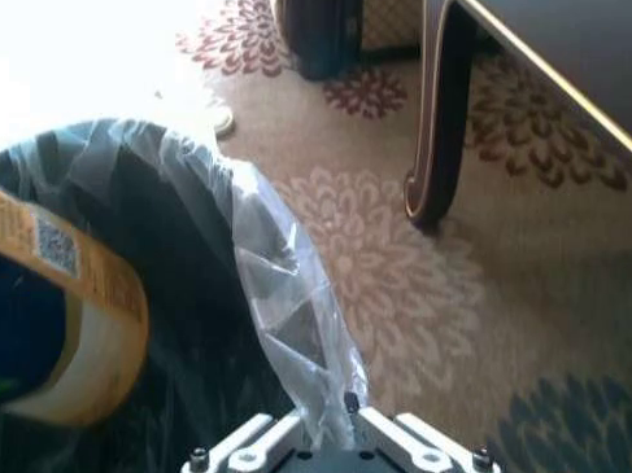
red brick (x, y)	Can't see any red brick
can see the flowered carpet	Yes
